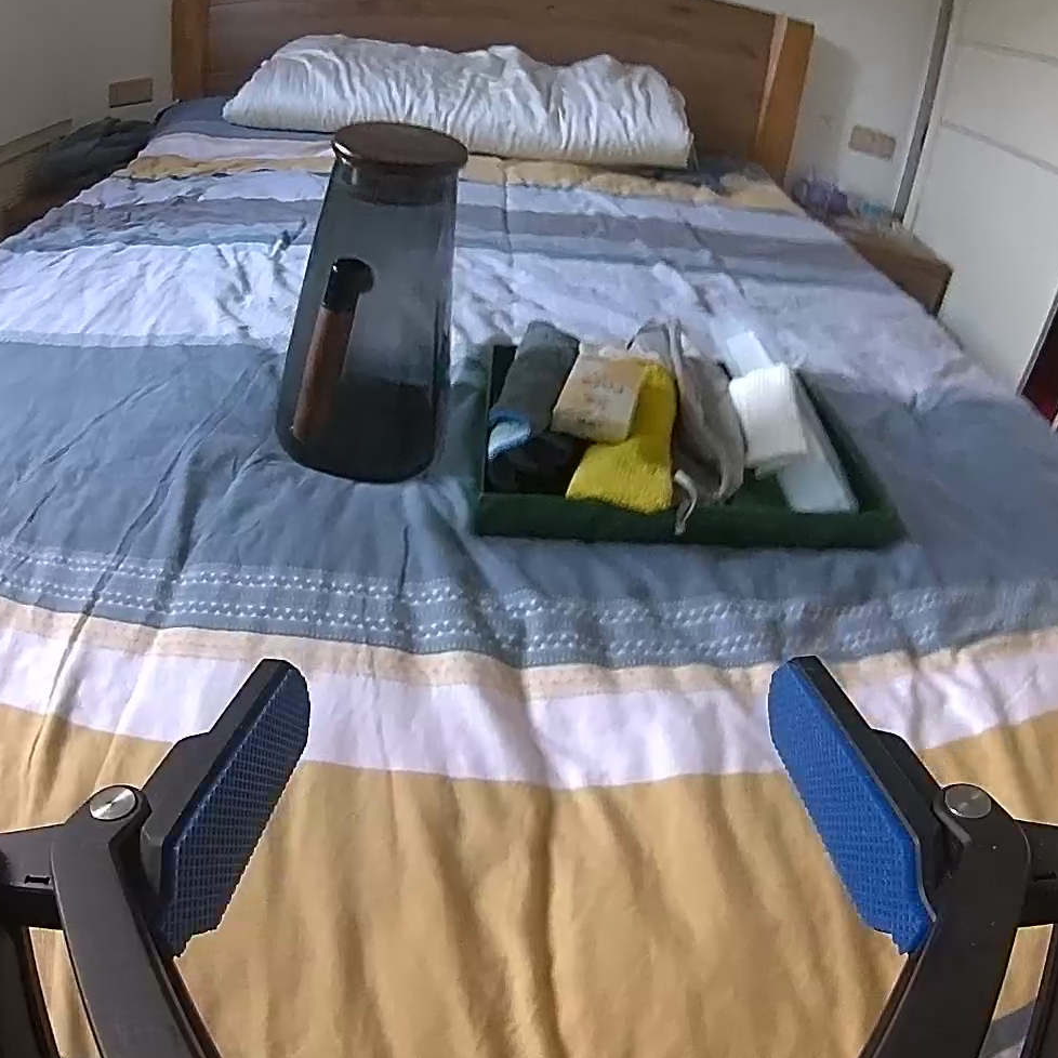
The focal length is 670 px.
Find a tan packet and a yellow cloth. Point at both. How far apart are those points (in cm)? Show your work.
Tan packet: pixel (597, 394), depth ≈ 46.4 cm
Yellow cloth: pixel (630, 448), depth ≈ 44.9 cm
Difference across the image ≈ 4.3 cm
Depth difference = 46.4 − 44.9 = 1.5 cm
Total distance = √(difference across the image² + depth difference²) = √(4.3² + 1.5²) = 4.6 cm
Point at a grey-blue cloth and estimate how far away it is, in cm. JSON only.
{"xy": [524, 382], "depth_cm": 49.2}
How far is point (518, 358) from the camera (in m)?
0.529
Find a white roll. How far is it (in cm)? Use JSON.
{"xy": [771, 410], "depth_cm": 51.7}
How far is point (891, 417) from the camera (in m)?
0.611
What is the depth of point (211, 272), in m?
0.737
